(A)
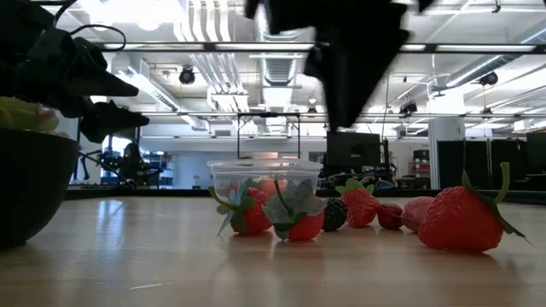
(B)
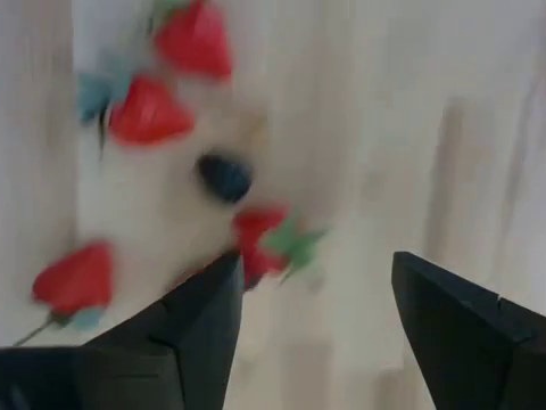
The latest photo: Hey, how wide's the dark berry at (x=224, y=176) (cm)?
3.0
